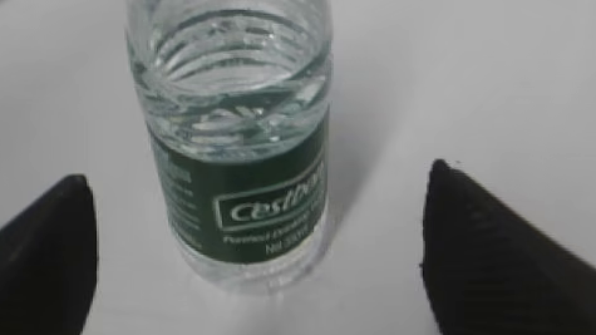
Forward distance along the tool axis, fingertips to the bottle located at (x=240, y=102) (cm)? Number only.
5.2

